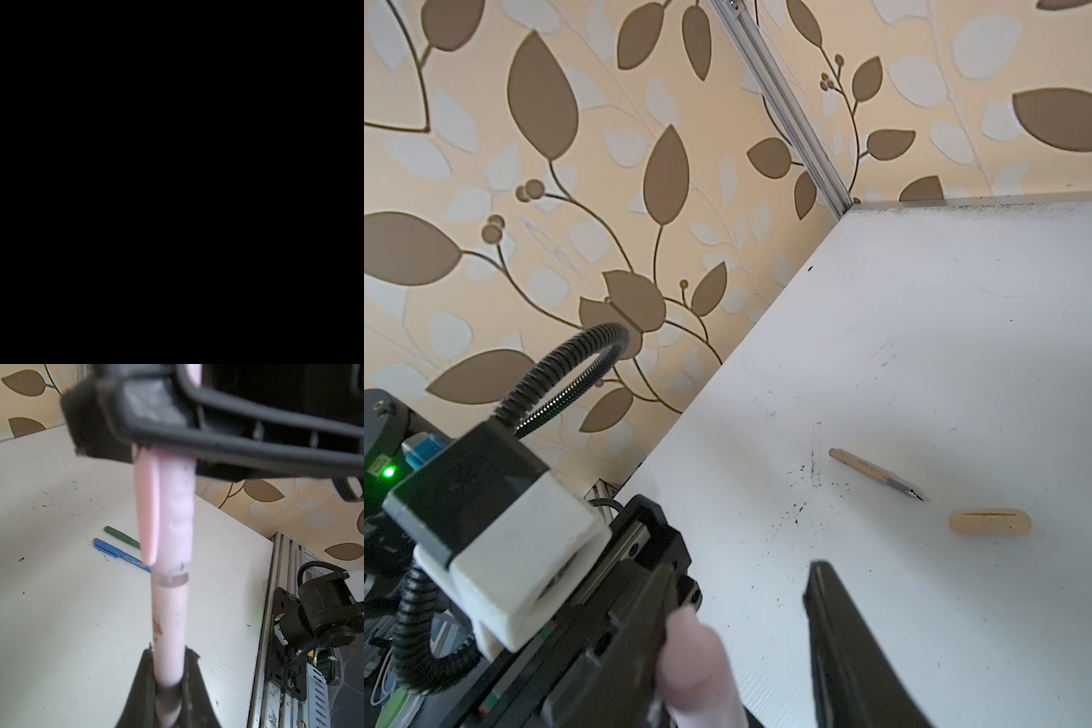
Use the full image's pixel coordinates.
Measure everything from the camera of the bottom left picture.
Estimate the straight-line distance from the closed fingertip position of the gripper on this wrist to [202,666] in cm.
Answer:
26.5

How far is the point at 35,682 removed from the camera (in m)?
0.237

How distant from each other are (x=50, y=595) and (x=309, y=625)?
1.390 feet

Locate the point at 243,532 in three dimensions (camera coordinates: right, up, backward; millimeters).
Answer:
(170, 35, -578)

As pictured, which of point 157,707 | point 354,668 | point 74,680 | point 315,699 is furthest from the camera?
point 354,668

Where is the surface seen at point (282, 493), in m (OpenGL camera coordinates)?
(0.276, 0.137, -0.584)

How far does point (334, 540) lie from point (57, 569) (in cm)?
69.4

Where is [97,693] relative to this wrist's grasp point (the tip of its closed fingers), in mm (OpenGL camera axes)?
(-103, -126, -161)

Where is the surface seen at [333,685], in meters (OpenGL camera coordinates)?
(0.271, -0.235, -0.384)

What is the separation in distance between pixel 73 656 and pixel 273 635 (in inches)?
13.61

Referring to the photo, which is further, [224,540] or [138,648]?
[224,540]

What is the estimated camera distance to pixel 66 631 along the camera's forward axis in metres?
0.281

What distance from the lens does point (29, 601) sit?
0.936 feet

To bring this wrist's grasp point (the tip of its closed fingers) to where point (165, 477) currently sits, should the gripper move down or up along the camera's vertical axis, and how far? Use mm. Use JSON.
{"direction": "up", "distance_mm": 65}

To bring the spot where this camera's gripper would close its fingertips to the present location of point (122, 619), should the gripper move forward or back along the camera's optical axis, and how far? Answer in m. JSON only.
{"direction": "forward", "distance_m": 0.226}

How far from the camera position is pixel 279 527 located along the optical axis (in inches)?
25.16

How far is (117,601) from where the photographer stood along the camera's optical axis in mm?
334

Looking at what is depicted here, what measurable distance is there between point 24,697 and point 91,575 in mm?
168

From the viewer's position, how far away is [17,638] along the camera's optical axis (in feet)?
0.836

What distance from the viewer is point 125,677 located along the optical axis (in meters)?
0.276

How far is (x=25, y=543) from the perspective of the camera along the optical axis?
1.094ft

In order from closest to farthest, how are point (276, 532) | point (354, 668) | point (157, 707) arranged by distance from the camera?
point (157, 707) → point (354, 668) → point (276, 532)

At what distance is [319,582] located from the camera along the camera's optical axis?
0.337 meters

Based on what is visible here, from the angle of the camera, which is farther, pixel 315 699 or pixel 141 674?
pixel 315 699

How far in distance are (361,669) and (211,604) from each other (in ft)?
1.076

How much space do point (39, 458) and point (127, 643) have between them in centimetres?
45.7
